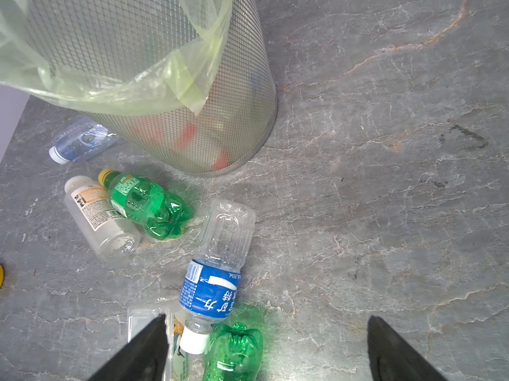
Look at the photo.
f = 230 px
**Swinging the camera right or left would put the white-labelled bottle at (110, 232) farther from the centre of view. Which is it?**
Right

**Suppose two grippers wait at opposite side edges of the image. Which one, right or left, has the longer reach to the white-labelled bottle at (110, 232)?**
Right

